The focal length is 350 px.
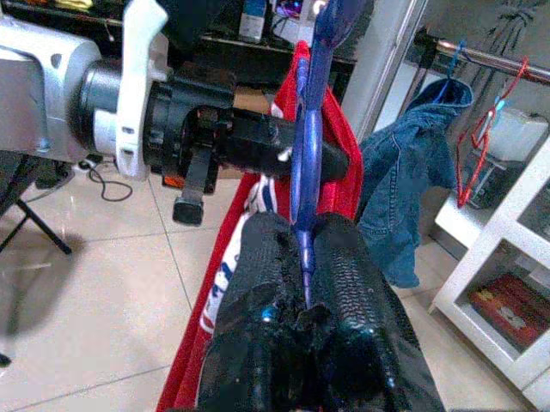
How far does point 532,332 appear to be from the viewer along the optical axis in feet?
3.415

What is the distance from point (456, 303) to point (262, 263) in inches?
49.38

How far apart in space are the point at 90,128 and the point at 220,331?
0.513 ft

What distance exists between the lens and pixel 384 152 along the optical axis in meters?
0.545

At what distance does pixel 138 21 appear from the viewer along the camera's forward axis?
0.494ft

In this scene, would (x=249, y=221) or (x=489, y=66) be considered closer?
(x=249, y=221)

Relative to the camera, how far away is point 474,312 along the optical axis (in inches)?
44.34

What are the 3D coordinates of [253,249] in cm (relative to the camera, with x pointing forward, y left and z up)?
(7.4, 0.5, -1.0)

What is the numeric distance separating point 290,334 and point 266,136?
0.455ft

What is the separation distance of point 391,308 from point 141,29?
0.502ft

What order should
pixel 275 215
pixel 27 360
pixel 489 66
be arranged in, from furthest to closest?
pixel 27 360, pixel 489 66, pixel 275 215

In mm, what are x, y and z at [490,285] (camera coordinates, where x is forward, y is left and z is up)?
(1170, -731, -284)

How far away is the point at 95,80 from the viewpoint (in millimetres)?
171

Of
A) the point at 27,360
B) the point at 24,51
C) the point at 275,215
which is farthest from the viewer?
the point at 27,360

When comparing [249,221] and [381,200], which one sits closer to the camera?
[249,221]

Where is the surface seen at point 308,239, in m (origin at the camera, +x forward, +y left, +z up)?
(0.086, -0.008, -0.009)

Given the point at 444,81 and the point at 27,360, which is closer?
the point at 444,81

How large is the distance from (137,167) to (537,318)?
4.397 ft

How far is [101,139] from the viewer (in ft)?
0.581

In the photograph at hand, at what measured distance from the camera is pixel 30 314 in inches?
36.54

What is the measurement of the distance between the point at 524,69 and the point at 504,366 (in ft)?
3.003

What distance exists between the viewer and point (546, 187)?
0.930 meters

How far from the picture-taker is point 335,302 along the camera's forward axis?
0.062m
